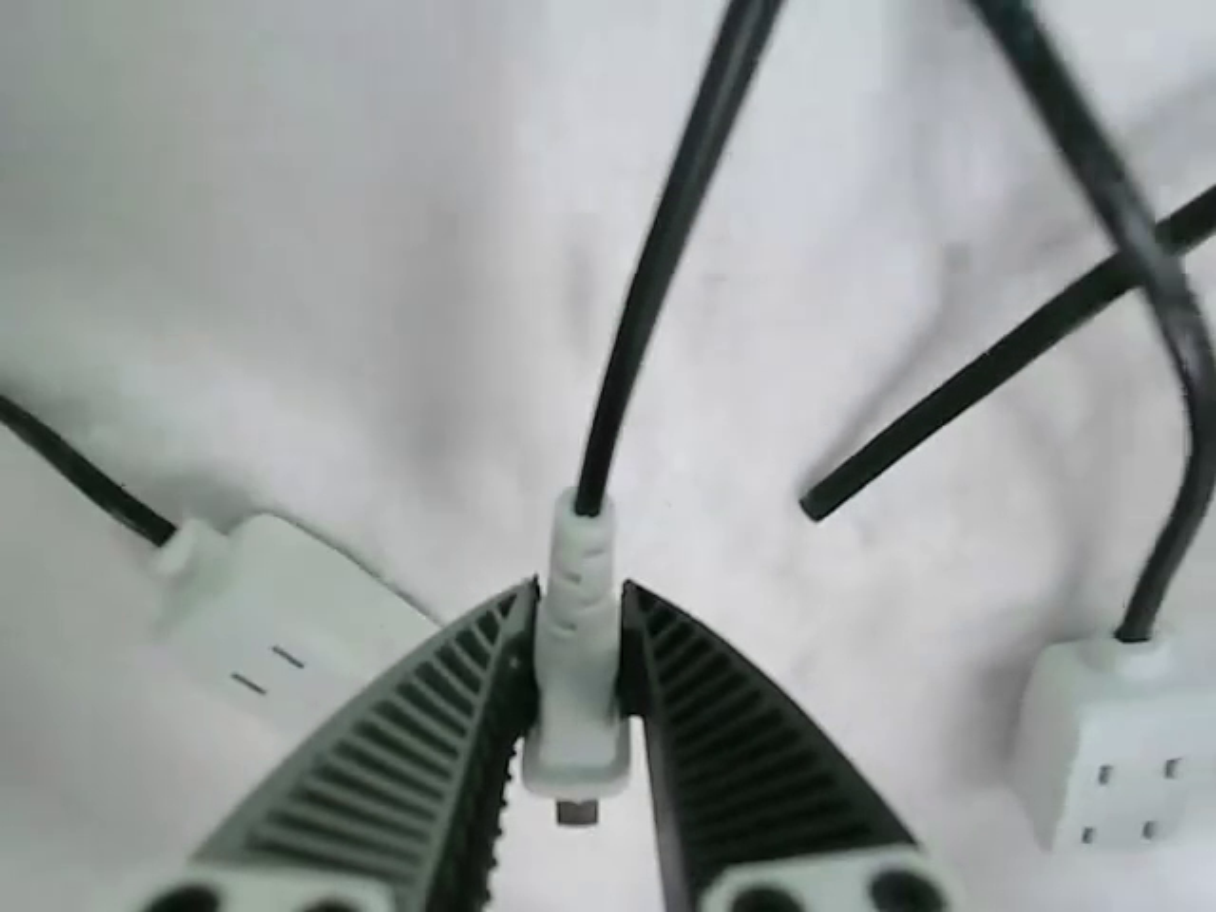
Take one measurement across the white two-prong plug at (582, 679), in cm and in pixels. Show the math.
Actual size ≈ 3.8 cm
Endpoints: (572, 798), (597, 518)
Size in pixels = √((597 − 572)² + (798 − 518)²) = 281 px
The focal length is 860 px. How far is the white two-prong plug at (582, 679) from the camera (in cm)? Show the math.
Distance = focal length × actual size / size in pixels = 860 × 3.8 / 281 = 11.6 cm
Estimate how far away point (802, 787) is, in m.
0.088
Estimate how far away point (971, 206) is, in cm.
12.1
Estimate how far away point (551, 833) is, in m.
0.217
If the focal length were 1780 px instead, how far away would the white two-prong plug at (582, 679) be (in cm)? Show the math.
Distance = focal length × actual size / size in pixels = 1780 × 3.8 / 281 = 24.1 cm
